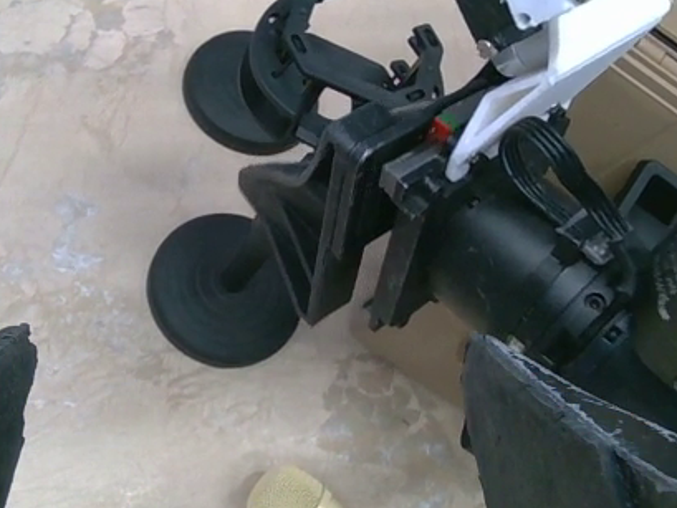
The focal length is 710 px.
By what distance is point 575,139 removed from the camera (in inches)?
21.34

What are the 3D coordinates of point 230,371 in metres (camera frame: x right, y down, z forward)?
(-0.073, 0.079, 0.479)

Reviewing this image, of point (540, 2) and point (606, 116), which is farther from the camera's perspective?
point (606, 116)

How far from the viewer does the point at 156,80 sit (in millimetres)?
540

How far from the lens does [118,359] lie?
0.454 meters

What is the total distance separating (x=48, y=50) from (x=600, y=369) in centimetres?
46.1

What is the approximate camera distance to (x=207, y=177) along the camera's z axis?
1.726 feet

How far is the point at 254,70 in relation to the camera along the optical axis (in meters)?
0.346

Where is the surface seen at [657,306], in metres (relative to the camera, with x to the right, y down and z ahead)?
(0.078, 0.013, 0.181)

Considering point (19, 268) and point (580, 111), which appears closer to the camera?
point (19, 268)

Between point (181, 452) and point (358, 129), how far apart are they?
299 mm

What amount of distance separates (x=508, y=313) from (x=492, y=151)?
51mm

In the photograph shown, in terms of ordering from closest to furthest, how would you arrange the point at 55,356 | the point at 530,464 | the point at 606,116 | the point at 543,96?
the point at 530,464 < the point at 543,96 < the point at 55,356 < the point at 606,116

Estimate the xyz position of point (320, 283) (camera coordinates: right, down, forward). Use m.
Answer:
(-0.008, 0.011, 0.272)

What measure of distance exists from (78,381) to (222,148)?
0.204 metres

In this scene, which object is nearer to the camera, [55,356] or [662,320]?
[662,320]

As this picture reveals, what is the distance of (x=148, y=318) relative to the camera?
0.471 metres

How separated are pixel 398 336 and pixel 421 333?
0.024 m

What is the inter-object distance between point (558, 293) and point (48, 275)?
13.79 inches

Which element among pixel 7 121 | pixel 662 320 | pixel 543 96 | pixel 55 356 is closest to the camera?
pixel 662 320

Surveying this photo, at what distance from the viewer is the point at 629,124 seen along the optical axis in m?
0.514

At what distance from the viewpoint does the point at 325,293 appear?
275 mm

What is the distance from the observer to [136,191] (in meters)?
0.500
